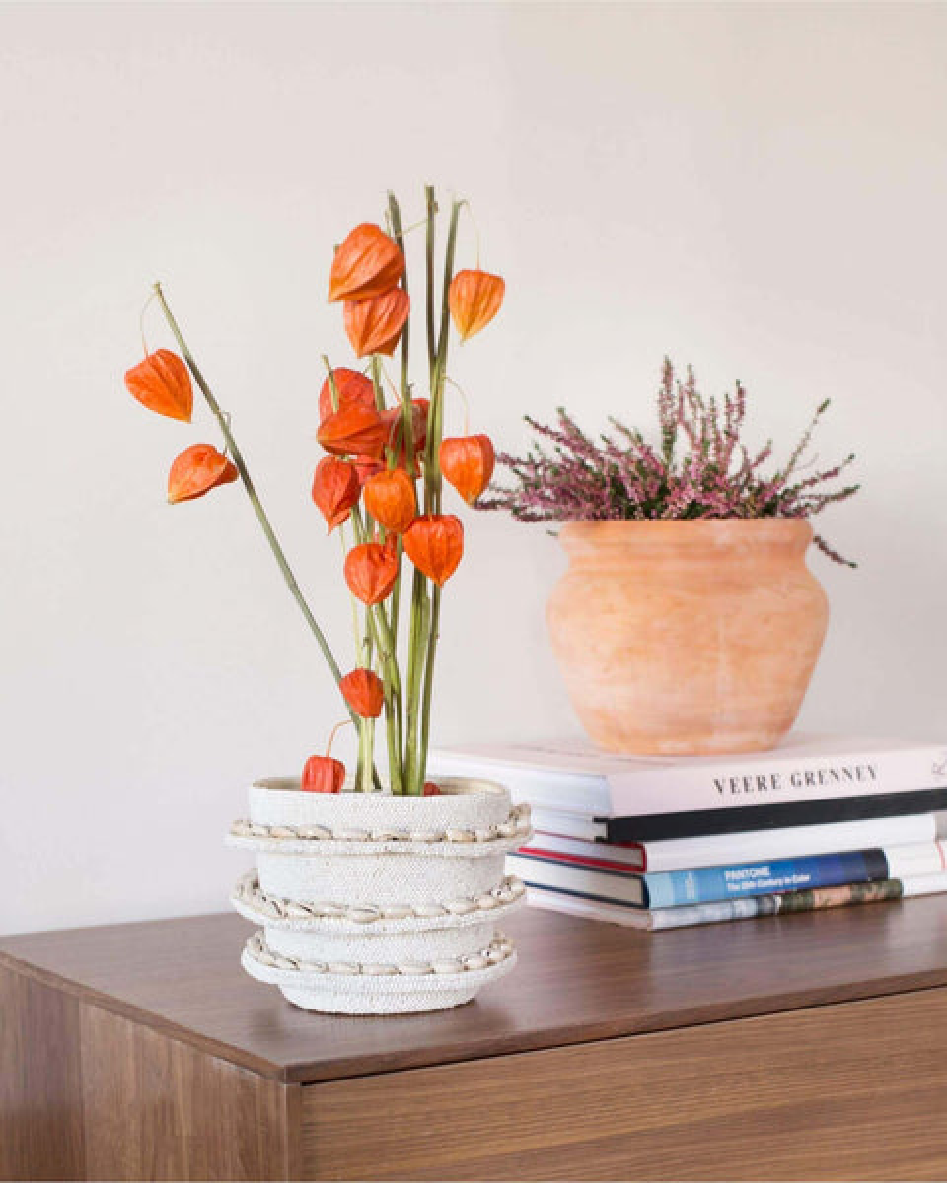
the hardcover book seen at (734, 842) distance from lens: 1.55m
depth order the green stem seen at (437, 482) vs the spot at (736, 691) - farther: The spot at (736, 691)
viewer distance to the flower arrangement seen at (367, 478): 1.31m
measured depth of the textured white ceramic vessel: 1.27m
